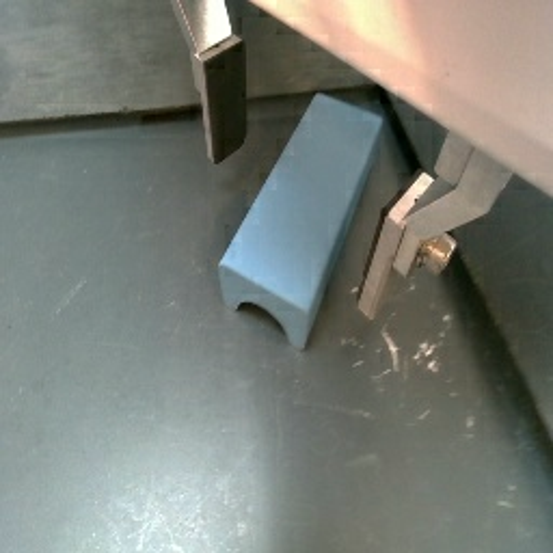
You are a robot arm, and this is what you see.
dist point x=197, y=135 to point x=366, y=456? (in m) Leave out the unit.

0.159

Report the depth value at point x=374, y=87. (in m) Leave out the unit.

0.216

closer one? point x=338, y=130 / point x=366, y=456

point x=366, y=456

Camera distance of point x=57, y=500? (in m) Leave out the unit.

0.113

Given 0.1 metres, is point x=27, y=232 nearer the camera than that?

nope

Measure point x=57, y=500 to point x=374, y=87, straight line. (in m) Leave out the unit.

0.228

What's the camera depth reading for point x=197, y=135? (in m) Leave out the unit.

0.202

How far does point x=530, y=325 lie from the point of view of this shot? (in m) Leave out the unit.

0.126

